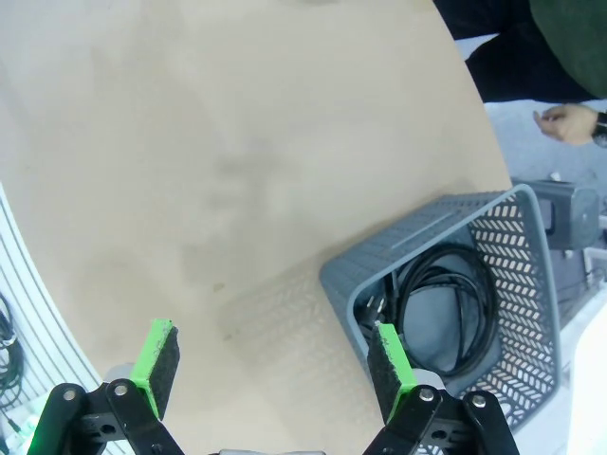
* **depth reading for the plug at [373, 304] (millimeters):** 376
* **the spot at [398, 27] depth from viewpoint (millimeters):** 365
* **viewer distance to the spot at [438, 203] (millimeters):** 377
* **lens-to-spot at [350, 36] distance (millimeters):** 355
* **viewer distance to the spot at [121, 85] (millimeters):** 311
* **the spot at [315, 409] depth estimate (millimeters):** 399
* **range to the spot at [490, 288] (millimeters):** 403
* **the spot at [221, 244] camera range (millimeters):** 353
